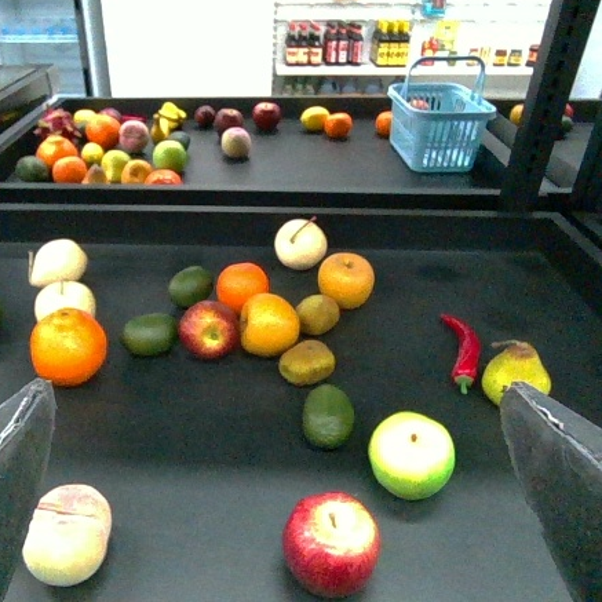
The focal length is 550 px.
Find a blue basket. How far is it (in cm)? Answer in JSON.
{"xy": [438, 139], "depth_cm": 135.8}
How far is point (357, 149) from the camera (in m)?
1.56
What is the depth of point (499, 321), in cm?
83.3
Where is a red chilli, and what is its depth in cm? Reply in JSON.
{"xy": [469, 343], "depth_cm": 75.1}
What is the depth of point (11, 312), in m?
0.86
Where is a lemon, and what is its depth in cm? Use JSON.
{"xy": [313, 119], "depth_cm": 171.0}
